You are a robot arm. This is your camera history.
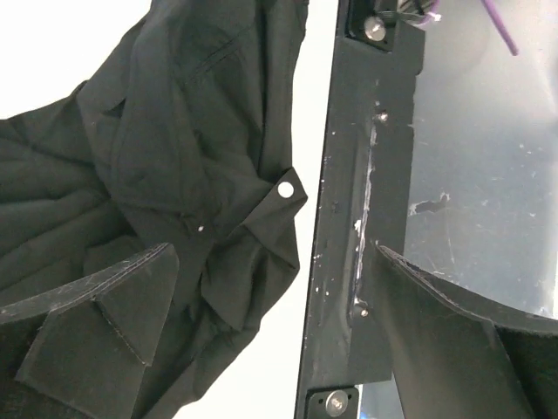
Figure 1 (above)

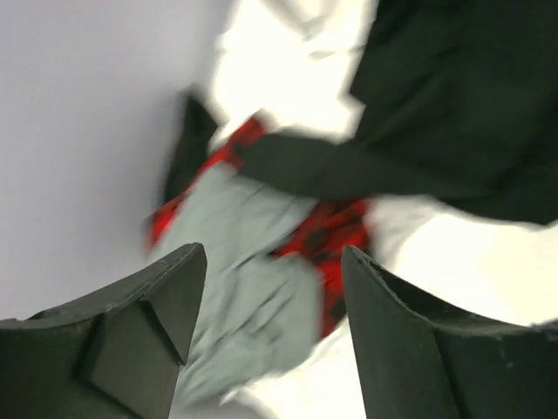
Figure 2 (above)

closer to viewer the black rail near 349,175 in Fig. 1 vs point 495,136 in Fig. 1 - the black rail near 349,175 in Fig. 1
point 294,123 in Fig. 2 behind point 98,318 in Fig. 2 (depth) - 47 centimetres
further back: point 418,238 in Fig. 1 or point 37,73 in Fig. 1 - point 418,238 in Fig. 1
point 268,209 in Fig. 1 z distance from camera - 25 centimetres
